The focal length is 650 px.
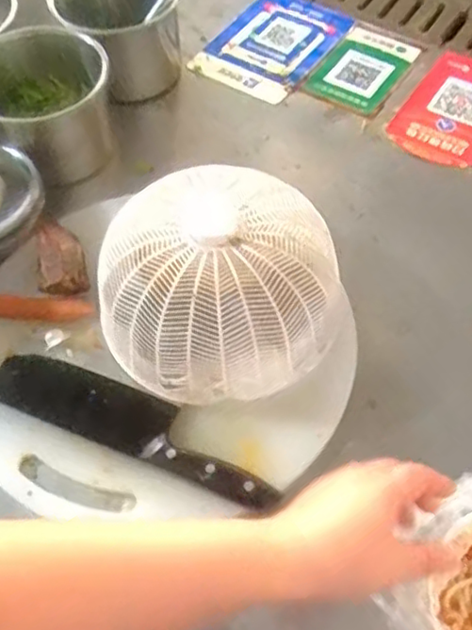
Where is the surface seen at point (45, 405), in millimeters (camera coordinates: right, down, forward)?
(-180, 85, 618)

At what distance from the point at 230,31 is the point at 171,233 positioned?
49.4cm

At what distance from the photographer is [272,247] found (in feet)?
1.921

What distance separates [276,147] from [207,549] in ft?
1.881

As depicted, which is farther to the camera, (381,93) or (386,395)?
(381,93)

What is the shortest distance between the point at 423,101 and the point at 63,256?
0.497 meters

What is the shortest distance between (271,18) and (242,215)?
1.615 feet

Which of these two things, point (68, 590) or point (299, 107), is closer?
point (68, 590)

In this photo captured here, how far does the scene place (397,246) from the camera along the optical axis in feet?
2.411

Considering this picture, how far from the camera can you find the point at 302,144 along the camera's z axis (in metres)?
0.807

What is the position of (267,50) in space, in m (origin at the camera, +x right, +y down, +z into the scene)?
(0.043, -0.363, 0.920)

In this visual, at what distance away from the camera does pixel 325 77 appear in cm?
87.8

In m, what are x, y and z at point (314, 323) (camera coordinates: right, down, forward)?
(0.073, 0.009, 0.604)

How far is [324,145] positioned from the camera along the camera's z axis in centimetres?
80.2

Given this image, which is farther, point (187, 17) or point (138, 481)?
point (187, 17)

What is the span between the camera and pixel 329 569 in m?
0.361

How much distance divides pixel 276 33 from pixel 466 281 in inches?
18.15

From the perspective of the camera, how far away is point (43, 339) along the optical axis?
0.657 meters

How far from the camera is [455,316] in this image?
68.6cm

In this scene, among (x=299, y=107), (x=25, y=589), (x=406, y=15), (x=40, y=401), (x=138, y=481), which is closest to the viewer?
(x=25, y=589)

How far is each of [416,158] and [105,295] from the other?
412 mm

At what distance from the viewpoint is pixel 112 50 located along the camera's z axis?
0.795m

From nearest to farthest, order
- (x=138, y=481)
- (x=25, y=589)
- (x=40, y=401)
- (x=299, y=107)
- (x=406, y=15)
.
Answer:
(x=25, y=589) < (x=138, y=481) < (x=40, y=401) < (x=299, y=107) < (x=406, y=15)
